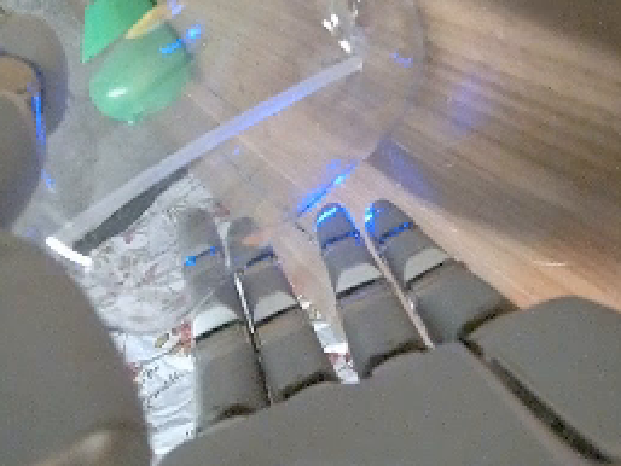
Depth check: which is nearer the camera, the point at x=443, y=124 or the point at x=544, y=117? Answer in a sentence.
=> The point at x=544, y=117 is in front.
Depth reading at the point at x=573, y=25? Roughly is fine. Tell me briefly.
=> Looks like 10cm.
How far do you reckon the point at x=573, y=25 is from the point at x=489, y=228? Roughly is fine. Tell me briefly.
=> About 8cm, straight-line.
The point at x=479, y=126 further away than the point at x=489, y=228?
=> No
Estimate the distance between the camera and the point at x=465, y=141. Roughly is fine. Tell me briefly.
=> Close to 16cm.
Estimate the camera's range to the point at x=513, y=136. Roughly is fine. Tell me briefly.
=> Depth: 14cm.
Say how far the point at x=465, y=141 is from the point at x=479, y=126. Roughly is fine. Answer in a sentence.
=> They're about 1cm apart.
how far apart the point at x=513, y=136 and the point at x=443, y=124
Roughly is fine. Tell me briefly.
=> Estimated: 3cm.
